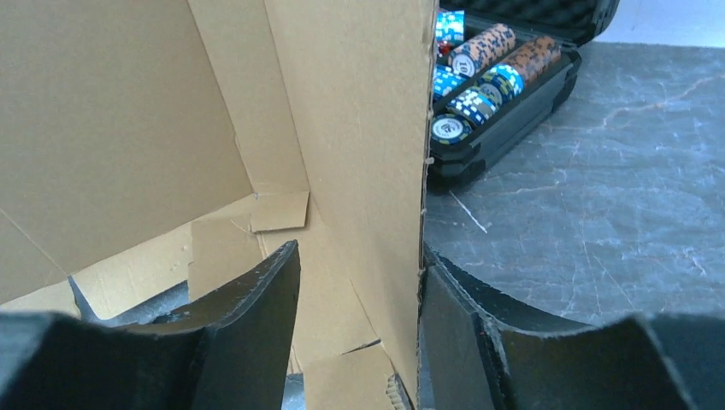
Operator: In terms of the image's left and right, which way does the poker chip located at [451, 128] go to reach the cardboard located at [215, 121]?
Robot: left
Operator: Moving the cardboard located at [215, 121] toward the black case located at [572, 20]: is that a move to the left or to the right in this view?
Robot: right
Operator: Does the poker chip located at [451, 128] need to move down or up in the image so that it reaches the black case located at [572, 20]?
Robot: up
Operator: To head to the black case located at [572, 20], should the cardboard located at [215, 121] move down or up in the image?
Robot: up
